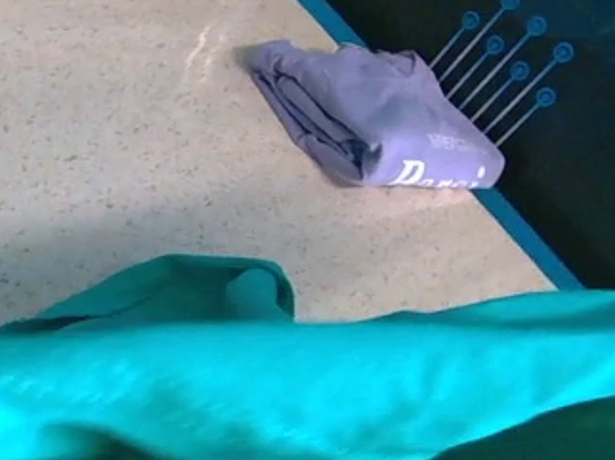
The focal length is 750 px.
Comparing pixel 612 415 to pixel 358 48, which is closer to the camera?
pixel 612 415

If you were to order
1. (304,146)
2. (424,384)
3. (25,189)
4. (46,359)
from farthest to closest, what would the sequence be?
(304,146), (25,189), (424,384), (46,359)

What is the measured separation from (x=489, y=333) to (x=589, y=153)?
67.1 cm

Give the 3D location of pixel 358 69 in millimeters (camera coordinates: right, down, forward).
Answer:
(43, -143, 695)

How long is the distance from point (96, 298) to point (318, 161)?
11.03 inches

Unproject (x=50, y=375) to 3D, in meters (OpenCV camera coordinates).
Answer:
(-0.034, 0.019, 0.095)

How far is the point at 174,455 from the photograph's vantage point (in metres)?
0.109

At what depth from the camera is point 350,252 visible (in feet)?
1.918

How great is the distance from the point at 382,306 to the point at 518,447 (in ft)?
1.386

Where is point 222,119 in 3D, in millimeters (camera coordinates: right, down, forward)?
(-70, -89, 609)

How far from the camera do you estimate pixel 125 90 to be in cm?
56.4

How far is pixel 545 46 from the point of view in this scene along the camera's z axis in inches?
29.62

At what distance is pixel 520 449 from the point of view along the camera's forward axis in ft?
0.467

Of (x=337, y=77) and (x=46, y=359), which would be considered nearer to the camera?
(x=46, y=359)

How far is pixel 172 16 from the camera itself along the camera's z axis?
672mm

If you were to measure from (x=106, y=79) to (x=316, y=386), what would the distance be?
0.494 meters

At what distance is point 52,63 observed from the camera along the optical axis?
537 millimetres

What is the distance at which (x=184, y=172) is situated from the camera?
0.540 meters

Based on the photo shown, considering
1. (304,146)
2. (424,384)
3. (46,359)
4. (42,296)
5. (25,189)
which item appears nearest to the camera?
(46,359)

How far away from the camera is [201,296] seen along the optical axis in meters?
0.438

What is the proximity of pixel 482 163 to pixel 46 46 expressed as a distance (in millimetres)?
410

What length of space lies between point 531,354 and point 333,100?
0.521 metres
